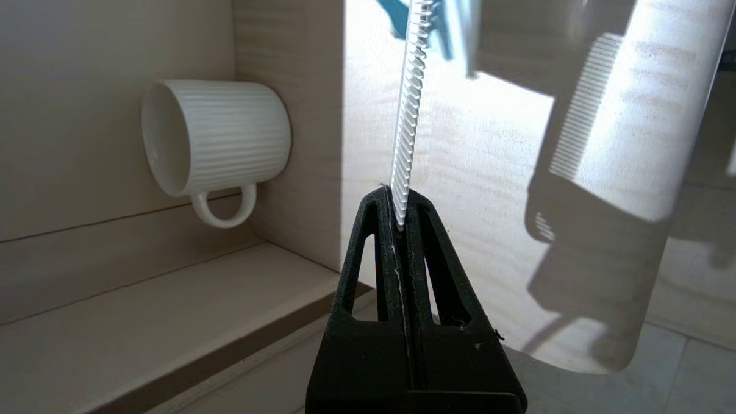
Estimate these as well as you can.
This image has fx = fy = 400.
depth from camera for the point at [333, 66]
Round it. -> about 0.31 m
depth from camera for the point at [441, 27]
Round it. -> about 0.24 m
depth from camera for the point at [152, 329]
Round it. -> about 0.26 m
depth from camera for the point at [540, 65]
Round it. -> about 0.21 m
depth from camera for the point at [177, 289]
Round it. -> about 0.32 m
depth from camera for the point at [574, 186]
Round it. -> about 0.21 m
